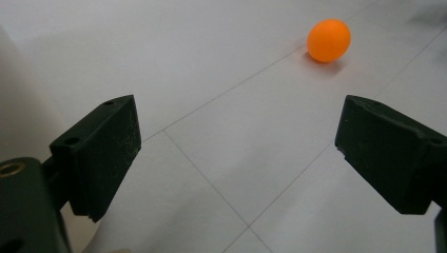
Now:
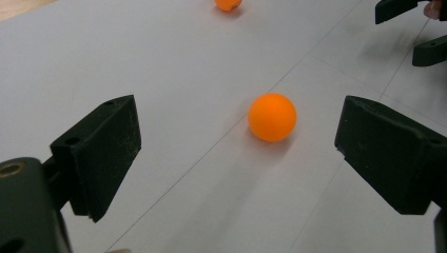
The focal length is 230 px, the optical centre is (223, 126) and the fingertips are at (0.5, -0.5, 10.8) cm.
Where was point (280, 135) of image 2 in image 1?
[336, 51]
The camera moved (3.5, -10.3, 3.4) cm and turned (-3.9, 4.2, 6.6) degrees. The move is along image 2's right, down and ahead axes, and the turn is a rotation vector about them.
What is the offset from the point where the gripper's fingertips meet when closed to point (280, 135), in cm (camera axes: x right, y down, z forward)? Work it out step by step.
Match in image 1: (336, 51)
Lens distortion: small
Without the rotation = (336, 51) rotated by (3.9, -4.2, -6.6) degrees = (308, 24)
Disparity in y = 24 − 135 = -111 px
Pixels from centre = 24 − 126 = -102 px
Depth = (focal length × move down − pixels from centre × move ahead) ÷ disparity = (230 × (-10.3) − (-102) × 3.4) ÷ (-111) = (-2369 − (-346.8)) ÷ (-111) = -2022.2 ÷ (-111) = 18.2 cm
Right of the camera = (x − centre x) × depth ÷ focal length = (280 − 223) × 18.2 ÷ 230 = 4.5 cm
Down from the camera = (y − centre y) × depth ÷ focal length = (135 − 126) × 18.2 ÷ 230 = 0.7 cm
Offset = (right, down, depth) − fingertips = (4.5, 0.7, 18.2) − (0.5, -0.5, 10.8) = (4.0, 1.2, 7.4) cm
Between the fingers? no
